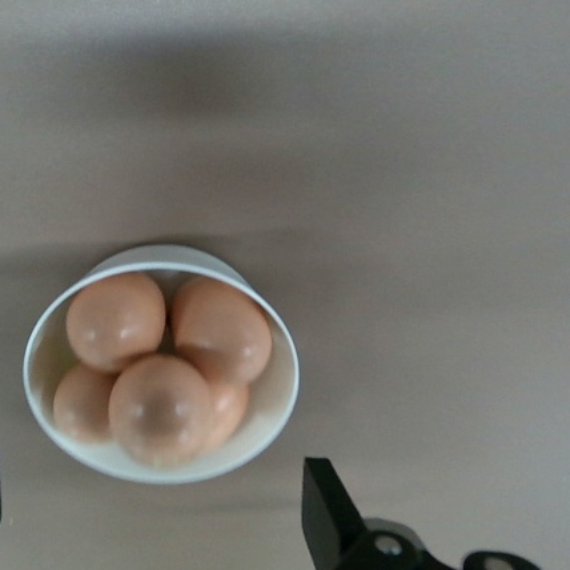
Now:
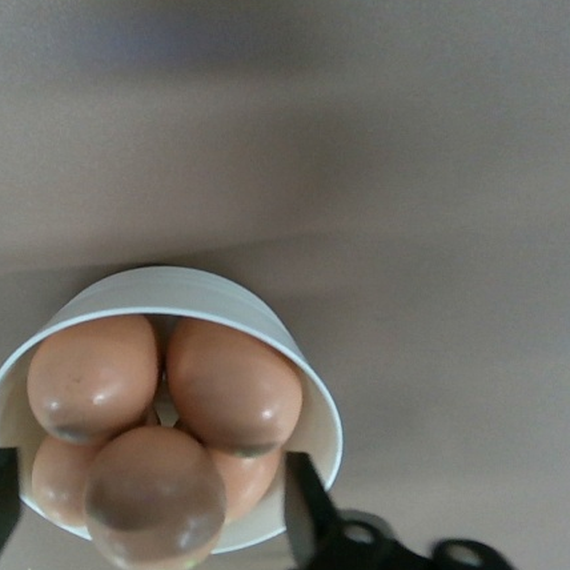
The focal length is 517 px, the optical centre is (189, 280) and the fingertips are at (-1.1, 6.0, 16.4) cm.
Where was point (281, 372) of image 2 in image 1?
[259, 321]
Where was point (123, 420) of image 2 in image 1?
[139, 351]
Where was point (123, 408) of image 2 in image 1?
[140, 341]
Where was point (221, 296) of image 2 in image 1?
[215, 265]
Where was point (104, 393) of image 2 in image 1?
[127, 329]
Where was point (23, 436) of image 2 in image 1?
[51, 370]
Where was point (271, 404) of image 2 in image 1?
[250, 344]
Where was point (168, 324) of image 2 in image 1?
[172, 287]
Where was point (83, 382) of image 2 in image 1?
[113, 319]
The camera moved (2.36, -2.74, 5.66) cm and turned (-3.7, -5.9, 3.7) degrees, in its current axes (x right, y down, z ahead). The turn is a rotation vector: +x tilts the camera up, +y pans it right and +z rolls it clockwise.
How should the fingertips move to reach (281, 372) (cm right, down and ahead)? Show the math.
Match in image 1: (259, 321)
Lens distortion: small
Without the rotation = (259, 321) rotated by (3.7, 5.9, -3.7) degrees = (315, 282)
Disparity in y = 282 - 372 = -90 px
Pixels from centre = 282 - 280 = 2 px
Depth = (focal length × move down - pixels from centre × move ahead) / disparity = (517 × (-2.74) - 2 × 5.66) / (-90) = (-1416.58 - 11.32) / (-90) = -1427.9 / (-90) = 15.9 cm
Right of the camera = (x - centre x) × depth / focal length = (281 - 189) × 15.9 / 517 = 2.8 cm
Down from the camera = (y - centre y) × depth / focal length = (372 - 280) × 15.9 / 517 = 2.8 cm
Offset = (right, down, depth) - fingertips = (2.8, 2.8, 15.9) - (-1.1, 6.0, 16.4) = (3.9, -3.2, -0.5) cm
Would closing now pinch that exact spot? no
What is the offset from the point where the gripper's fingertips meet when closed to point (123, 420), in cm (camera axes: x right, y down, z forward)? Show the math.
Match in image 1: (139, 351)
Lens distortion: small
Without the rotation = (139, 351) rotated by (3.7, 5.9, -3.7) degrees = (196, 318)
Disparity in y = 318 - 420 = -102 px
Pixels from centre = 318 - 280 = 38 px
Depth = (focal length × move down - pixels from centre × move ahead) / disparity = (517 × (-2.74) - 38 × 5.66) / (-102) = (-1416.58 - 215.08) / (-102) = -1631.66 / (-102) = 16.0 cm
Right of the camera = (x - centre x) × depth / focal length = (123 - 189) × 16.0 / 517 = -2.0 cm
Down from the camera = (y - centre y) × depth / focal length = (420 - 280) × 16.0 / 517 = 4.3 cm
Offset = (right, down, depth) - fingertips = (-2.0, 4.3, 16.0) - (-1.1, 6.0, 16.4) = (-0.9, -1.7, -0.4) cm
Would closing now pinch that exact spot? maybe
